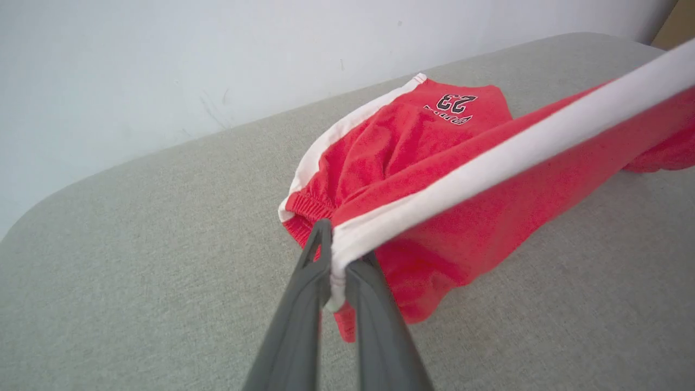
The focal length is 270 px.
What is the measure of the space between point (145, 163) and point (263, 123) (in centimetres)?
16.9

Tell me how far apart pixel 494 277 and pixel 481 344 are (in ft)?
0.149

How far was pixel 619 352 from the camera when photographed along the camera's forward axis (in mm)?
153

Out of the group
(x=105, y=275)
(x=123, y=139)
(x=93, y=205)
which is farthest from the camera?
(x=123, y=139)

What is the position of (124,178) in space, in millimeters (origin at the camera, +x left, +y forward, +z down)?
(290, 341, -13)

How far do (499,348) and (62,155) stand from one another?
0.645 m

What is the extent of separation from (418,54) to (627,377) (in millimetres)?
580

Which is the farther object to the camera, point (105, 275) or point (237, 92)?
point (237, 92)

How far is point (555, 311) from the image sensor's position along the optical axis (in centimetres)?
16.9

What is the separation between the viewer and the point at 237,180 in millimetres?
294

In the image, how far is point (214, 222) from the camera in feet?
0.836

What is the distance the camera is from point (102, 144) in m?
0.440

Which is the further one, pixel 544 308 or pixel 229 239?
pixel 229 239

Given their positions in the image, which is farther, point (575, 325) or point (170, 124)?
point (170, 124)

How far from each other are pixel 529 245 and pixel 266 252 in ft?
0.671

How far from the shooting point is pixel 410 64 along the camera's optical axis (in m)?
0.576

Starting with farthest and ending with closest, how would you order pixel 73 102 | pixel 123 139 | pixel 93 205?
pixel 123 139
pixel 73 102
pixel 93 205

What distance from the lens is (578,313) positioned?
0.167 meters

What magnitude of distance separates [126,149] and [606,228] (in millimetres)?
657

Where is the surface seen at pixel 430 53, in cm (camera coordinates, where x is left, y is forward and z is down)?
(-18.5, 57.4, -29.4)

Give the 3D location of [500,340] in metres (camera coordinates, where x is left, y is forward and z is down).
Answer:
(-0.097, 0.163, 0.096)

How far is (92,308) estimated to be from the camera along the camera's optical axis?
218mm

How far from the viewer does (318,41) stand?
464 millimetres
